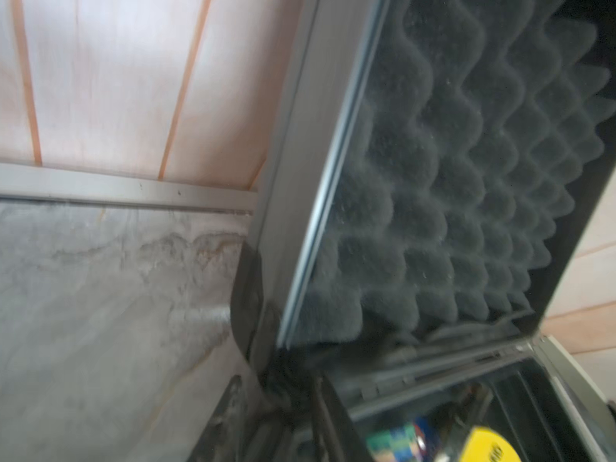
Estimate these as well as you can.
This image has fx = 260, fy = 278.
Query: So how far away from us is point column 576, row 125 in this picture?
Result: 7.1 inches
Query: So how far away from us is point column 56, row 420 in this picture?
Result: 3.4 inches
Query: So how far away from us is point column 171, row 412 in this picture?
Result: 4.3 inches
Query: So how far away from us is point column 117, row 380 in this picture?
Result: 4.0 inches
Query: So how far away from us is point column 547, row 63 in this picture?
Result: 5.6 inches
Query: So how far away from us is point column 114, row 75 in this picture?
Result: 4.8 inches
Query: From where this photo was taken, how far away is point column 158, row 370?
Result: 4.5 inches
Query: Please determine how far apart point column 547, row 63 and point column 171, row 412 are.
Result: 9.3 inches
